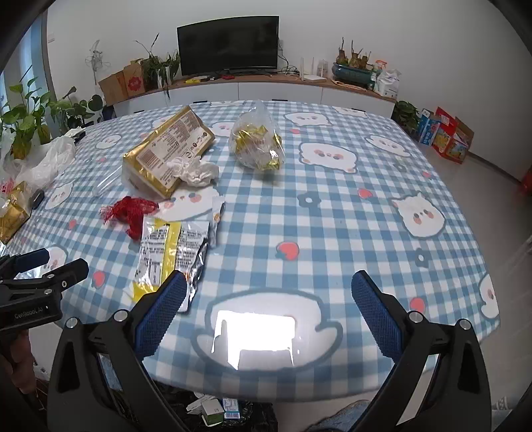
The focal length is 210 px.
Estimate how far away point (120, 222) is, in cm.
22.4
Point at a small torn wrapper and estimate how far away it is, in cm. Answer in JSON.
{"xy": [218, 209], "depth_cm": 22.6}
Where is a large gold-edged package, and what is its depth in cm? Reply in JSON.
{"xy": [166, 154], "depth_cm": 24.7}
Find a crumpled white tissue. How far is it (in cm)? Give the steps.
Position in the image: (196, 171)
Edges: (186, 183), (198, 156)
Apparent size = sqrt((198 - 186)^2 + (183 - 156)^2) = 30 px
True size: about 3.7 cm
Distance = focal length * true size / apparent size = 210 * 3.7 / 30 = 25.9 cm
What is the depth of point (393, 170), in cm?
31.4
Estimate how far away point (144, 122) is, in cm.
43.9
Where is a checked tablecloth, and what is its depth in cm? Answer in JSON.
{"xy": [349, 232], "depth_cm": 22.4}
